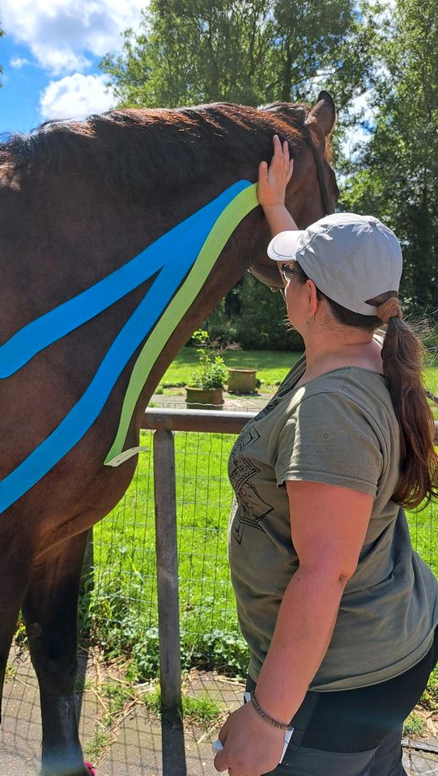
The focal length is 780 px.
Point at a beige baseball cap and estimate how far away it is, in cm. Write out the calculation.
Location: (344, 258)
Edge pixels: (273, 238), (401, 274)
Span in pixels = sqrt((401 - 273)^2 + (274 - 238)^2) = 133 px
Actual span ≈ 23.0 cm
Distance from the camera = focal length * actual span / span in pixels = 780 * 23.0 / 133 = 134.9 cm
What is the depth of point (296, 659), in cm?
121.8
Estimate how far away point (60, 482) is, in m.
1.55
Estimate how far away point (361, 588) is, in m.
1.40
